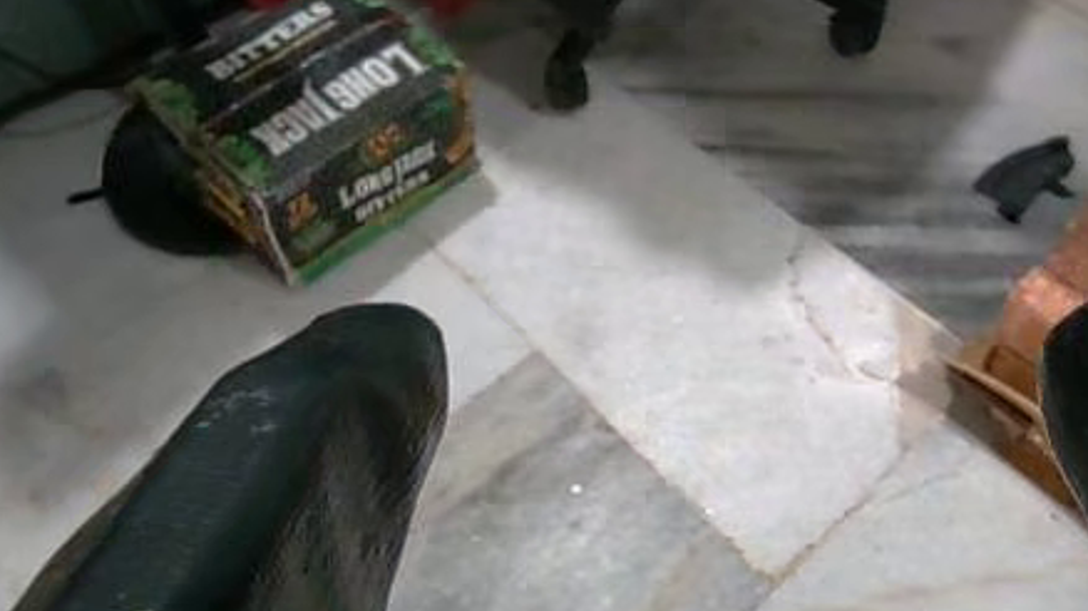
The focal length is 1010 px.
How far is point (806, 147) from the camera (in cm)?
107.1
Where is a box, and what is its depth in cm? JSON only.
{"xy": [319, 117], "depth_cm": 88.8}
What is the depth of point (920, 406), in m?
0.882
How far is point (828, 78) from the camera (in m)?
1.135
